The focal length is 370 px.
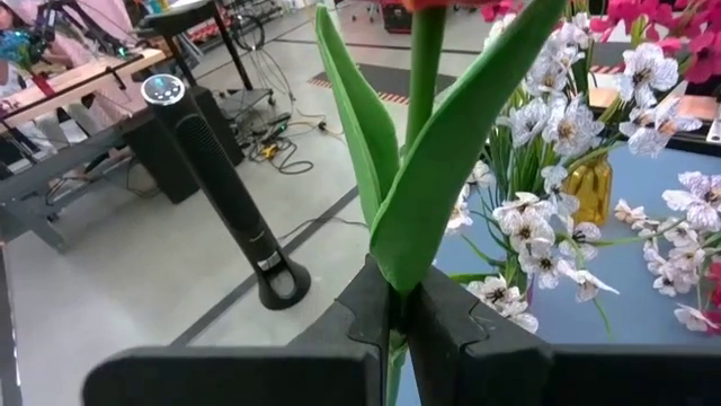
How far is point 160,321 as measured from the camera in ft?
5.856

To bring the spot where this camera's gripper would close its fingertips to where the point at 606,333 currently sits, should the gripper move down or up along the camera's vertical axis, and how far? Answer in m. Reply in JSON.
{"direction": "down", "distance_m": 0.123}

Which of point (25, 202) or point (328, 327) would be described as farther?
point (25, 202)

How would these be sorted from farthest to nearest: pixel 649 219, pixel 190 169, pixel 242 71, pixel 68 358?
1. pixel 242 71
2. pixel 68 358
3. pixel 190 169
4. pixel 649 219

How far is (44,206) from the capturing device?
93.72 inches

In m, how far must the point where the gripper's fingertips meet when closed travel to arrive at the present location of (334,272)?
1.662

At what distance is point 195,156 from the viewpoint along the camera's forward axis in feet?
3.861

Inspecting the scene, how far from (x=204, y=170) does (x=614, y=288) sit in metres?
1.164

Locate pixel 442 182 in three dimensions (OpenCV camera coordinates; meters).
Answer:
(0.017, -0.005, 0.079)

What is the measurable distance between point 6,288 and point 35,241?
0.445m

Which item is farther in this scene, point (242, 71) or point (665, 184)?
point (242, 71)

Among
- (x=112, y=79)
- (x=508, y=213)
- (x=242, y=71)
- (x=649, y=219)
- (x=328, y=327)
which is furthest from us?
(x=242, y=71)

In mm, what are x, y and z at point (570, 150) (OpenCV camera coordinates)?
(138, -37, 242)

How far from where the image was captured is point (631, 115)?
0.228m

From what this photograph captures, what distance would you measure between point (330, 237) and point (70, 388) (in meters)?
1.348

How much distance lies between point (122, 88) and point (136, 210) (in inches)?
33.79

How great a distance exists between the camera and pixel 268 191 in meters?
2.404

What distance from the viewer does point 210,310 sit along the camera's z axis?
1.751 metres

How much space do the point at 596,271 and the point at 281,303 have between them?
139.6 centimetres

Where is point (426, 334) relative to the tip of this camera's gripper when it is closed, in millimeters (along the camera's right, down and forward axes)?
(3, 8, -34)

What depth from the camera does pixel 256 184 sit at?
2504mm

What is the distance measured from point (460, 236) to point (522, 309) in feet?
1.194

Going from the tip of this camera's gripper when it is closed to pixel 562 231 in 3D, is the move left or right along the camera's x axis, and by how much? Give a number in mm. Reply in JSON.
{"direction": "right", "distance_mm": 122}

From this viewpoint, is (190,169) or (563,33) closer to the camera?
(563,33)

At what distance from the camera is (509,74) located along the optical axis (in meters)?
0.073

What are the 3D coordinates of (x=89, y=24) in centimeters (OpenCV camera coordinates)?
(-188.3, -125.0, 247.9)

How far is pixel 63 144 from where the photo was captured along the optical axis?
252.2cm
